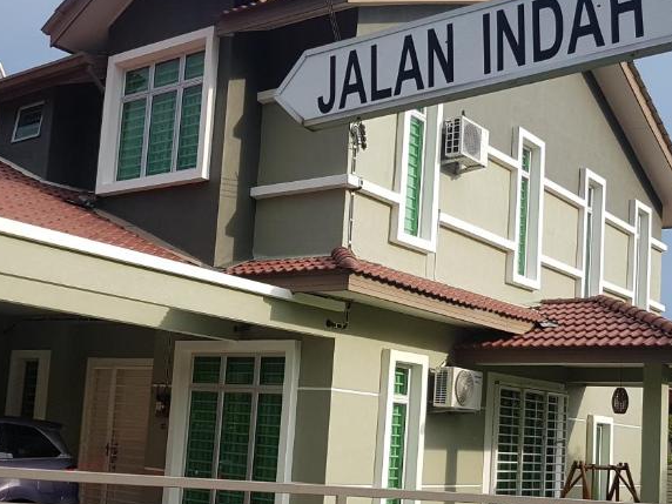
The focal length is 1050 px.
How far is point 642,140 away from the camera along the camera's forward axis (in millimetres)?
16985

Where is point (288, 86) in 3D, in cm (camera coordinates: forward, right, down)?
(496, -22, -78)

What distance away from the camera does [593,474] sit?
14.6 m

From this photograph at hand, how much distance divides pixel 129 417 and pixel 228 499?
2.93 meters

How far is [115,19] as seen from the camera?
42.9 feet

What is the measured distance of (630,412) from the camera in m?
16.8

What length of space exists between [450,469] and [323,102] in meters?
8.34

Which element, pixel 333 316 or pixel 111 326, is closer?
pixel 333 316

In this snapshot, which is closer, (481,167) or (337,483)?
(337,483)

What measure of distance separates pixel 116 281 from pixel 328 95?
4634 mm

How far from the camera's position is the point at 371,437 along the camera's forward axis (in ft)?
36.0

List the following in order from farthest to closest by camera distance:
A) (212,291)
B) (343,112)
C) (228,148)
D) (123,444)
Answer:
1. (123,444)
2. (228,148)
3. (212,291)
4. (343,112)

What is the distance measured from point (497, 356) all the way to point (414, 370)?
110cm

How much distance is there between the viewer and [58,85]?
1415 centimetres

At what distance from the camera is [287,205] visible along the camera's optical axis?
11.3 m

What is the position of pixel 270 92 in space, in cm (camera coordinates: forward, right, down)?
(1178, -73, -179)

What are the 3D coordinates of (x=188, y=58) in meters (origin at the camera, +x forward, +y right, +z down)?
(12.21, -1.71, -2.25)

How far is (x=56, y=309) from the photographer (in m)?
8.60

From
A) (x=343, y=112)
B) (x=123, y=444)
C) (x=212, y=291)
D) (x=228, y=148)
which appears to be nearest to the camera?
(x=343, y=112)

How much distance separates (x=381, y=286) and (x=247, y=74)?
3.16 meters

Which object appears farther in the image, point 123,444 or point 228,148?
point 123,444

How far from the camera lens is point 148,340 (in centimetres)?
1317

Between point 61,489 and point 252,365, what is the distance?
95.5 inches
